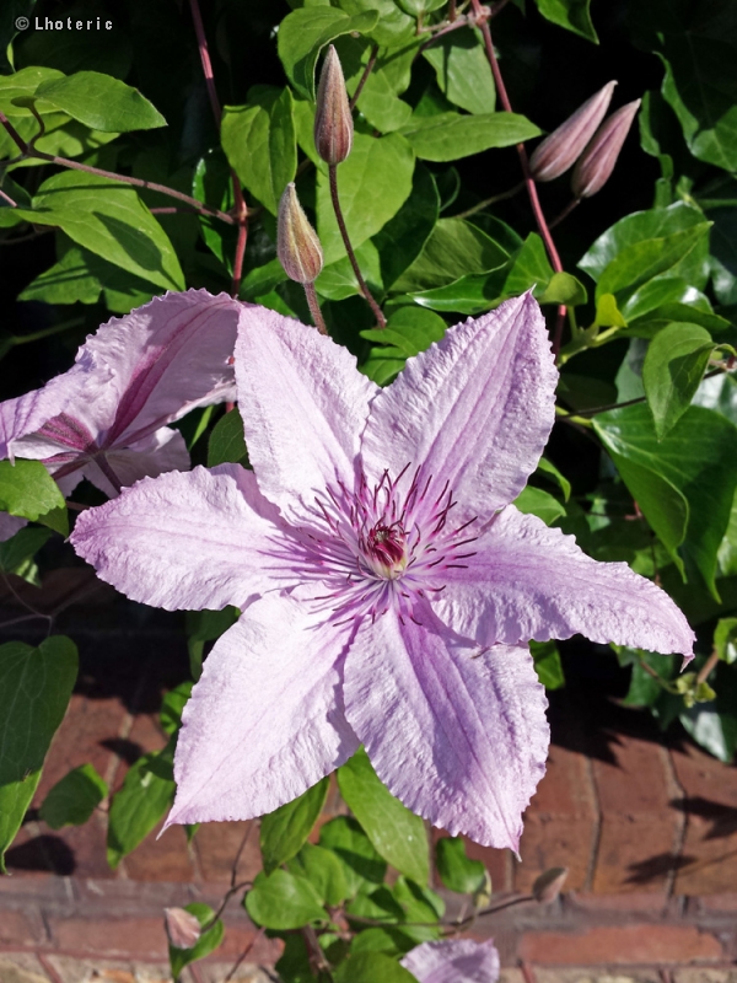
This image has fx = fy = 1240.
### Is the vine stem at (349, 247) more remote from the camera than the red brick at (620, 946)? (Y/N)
N.

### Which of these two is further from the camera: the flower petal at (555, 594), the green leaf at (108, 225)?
green leaf

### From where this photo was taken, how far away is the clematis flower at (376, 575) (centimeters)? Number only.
31.6

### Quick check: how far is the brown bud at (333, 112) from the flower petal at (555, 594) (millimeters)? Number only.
129

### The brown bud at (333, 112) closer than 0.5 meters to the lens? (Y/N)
Y.

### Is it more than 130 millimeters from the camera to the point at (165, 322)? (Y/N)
Y.

